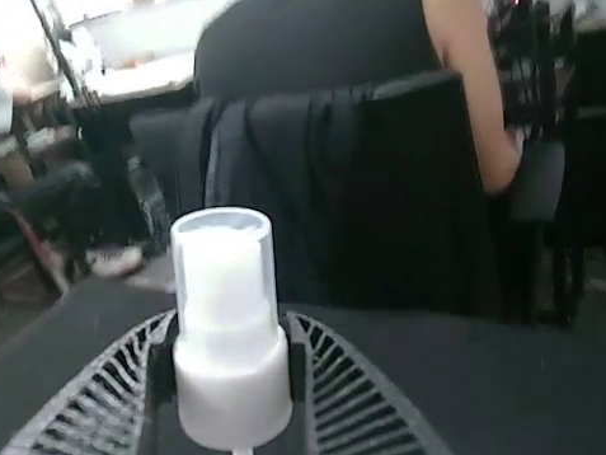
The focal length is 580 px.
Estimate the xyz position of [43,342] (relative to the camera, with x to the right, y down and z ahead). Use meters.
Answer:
(-0.296, 0.132, 0.643)

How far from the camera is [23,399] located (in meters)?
0.566

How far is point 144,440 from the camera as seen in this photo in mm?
89

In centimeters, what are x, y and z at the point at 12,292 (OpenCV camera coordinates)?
(-116.0, 26.1, 223.5)

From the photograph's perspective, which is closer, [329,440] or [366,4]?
[329,440]

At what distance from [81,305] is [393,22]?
496mm

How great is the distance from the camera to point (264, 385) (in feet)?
0.403

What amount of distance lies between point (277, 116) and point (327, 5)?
0.502ft

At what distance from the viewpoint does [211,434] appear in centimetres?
12.4

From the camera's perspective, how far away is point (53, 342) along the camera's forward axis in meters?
0.638

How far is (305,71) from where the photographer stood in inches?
27.73

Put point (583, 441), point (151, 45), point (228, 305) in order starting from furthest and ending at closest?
1. point (151, 45)
2. point (583, 441)
3. point (228, 305)

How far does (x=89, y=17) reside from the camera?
2616 mm

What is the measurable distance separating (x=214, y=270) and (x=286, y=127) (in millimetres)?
544

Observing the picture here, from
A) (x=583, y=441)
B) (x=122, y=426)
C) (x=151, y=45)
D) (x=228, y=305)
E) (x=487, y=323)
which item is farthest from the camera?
(x=151, y=45)

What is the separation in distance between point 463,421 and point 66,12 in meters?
2.792

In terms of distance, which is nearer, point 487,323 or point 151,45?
point 487,323

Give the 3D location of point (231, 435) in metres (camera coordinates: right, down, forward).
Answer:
(-0.015, 0.045, 0.123)

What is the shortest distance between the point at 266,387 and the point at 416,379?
363 millimetres

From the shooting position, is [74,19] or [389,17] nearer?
[389,17]

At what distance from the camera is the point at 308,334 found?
12.4cm

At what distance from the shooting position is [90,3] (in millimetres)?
2593

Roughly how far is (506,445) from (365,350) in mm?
137
